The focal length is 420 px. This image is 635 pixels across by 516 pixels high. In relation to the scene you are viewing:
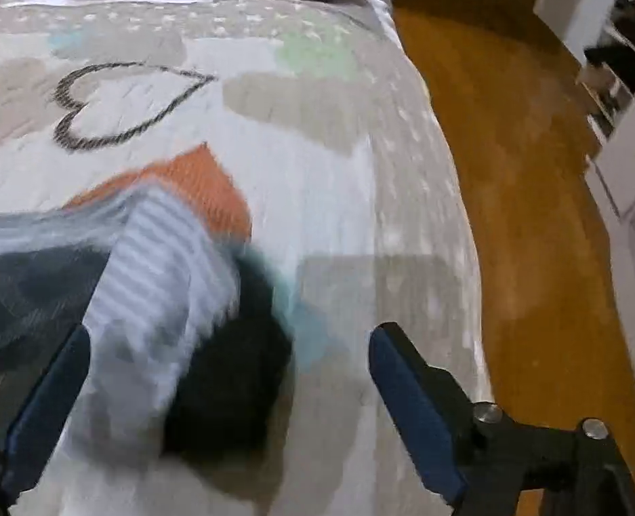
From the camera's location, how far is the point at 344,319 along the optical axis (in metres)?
0.209

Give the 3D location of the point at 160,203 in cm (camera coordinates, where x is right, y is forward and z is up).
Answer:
(-5.9, 14.9, 2.0)

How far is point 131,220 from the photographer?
0.145m

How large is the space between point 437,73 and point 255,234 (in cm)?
152.2

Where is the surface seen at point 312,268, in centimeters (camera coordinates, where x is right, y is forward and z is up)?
(-0.3, 21.9, -0.5)

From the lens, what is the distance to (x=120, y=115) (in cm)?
25.8

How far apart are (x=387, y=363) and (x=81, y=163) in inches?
8.88

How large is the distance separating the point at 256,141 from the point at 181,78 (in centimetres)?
9.5

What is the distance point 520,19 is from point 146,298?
3010 mm

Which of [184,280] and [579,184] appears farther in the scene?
[579,184]

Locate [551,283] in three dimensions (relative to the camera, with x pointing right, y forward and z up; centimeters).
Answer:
(64.2, 100.3, -8.3)

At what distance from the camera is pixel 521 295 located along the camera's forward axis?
0.956 m

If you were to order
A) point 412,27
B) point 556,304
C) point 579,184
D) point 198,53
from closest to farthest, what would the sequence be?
point 198,53, point 556,304, point 579,184, point 412,27

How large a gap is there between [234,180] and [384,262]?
9.9cm

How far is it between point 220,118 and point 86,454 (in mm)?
224

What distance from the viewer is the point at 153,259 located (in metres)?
0.136

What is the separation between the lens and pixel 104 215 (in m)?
0.169

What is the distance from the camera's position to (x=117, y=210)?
6.56 inches

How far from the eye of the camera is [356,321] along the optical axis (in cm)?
21.0

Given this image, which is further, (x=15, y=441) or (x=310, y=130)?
(x=310, y=130)

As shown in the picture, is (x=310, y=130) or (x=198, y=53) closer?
(x=310, y=130)

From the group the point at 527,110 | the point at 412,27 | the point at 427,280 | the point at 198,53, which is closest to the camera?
the point at 427,280

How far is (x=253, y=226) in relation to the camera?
224mm
